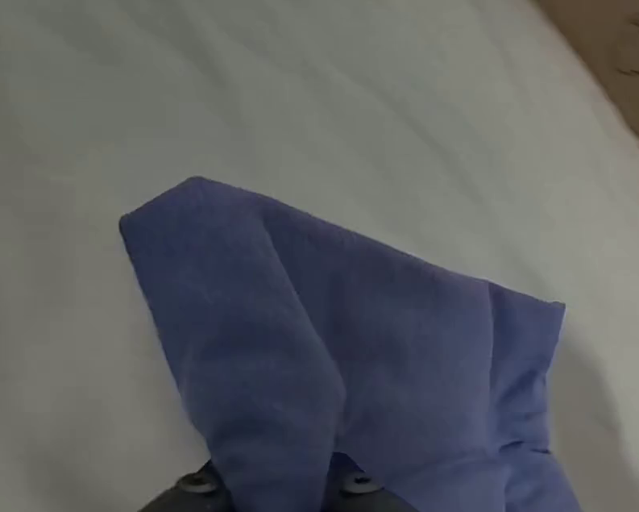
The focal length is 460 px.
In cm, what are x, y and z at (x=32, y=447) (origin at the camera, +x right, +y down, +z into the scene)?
(-10.7, 7.3, 14.0)

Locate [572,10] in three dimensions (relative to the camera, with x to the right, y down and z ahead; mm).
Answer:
(572, -542, 828)

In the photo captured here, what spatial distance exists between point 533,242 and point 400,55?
0.207 metres

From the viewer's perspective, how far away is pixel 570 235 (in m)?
0.384

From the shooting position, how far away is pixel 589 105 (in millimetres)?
637

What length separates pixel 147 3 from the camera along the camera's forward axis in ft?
0.934

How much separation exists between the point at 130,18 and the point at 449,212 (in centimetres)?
26.0

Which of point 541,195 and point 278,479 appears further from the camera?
point 541,195

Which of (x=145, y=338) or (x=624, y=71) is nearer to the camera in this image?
(x=145, y=338)

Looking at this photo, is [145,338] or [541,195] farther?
[541,195]

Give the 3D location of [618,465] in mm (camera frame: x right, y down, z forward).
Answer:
(230, 157, 277)

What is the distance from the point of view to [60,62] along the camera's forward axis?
8.92 inches

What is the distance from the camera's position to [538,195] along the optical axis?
0.388m

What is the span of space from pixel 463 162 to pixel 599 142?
360 mm

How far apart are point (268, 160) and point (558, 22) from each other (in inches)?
37.82

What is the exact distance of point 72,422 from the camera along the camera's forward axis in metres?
0.152

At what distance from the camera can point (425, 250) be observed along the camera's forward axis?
28.2 cm

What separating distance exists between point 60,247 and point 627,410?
414mm

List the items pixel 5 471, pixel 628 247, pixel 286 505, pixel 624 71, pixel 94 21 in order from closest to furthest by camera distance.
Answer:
pixel 286 505
pixel 5 471
pixel 94 21
pixel 628 247
pixel 624 71

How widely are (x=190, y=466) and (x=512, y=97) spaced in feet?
1.604

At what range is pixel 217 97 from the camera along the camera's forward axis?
0.875 ft

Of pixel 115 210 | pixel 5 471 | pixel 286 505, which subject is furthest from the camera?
pixel 115 210

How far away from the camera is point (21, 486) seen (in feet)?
0.430
